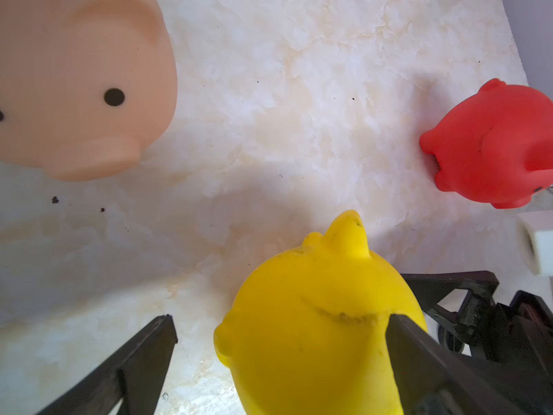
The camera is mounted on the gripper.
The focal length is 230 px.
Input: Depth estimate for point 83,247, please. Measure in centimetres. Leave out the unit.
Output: 15
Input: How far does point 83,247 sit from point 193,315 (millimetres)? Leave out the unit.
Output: 82
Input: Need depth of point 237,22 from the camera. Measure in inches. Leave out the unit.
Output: 8
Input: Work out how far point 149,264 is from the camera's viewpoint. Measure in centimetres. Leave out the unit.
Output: 16
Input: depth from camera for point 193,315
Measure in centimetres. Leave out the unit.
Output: 17
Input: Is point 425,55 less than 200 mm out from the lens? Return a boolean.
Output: False
